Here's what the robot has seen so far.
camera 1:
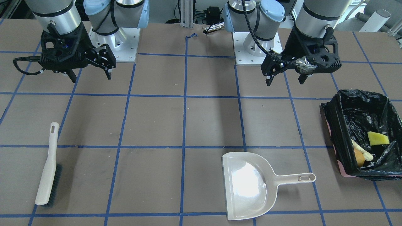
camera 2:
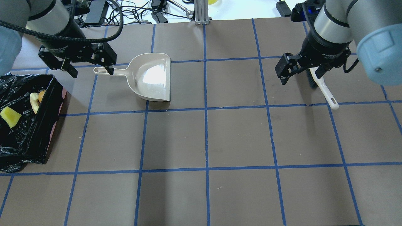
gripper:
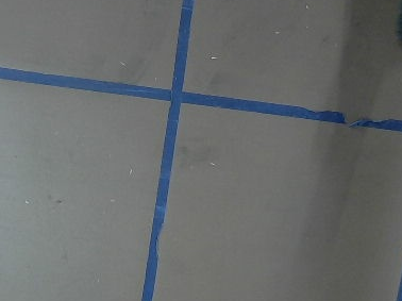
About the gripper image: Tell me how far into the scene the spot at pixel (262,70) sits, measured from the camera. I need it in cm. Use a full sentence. Along the camera's viewing axis, the spot at pixel (262,70) is 44.8 cm out.
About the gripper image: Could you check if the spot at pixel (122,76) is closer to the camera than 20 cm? no
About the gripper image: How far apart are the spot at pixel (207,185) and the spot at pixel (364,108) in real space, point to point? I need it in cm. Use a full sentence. The distance from the spot at pixel (207,185) to the spot at pixel (364,108) is 15.7 cm.
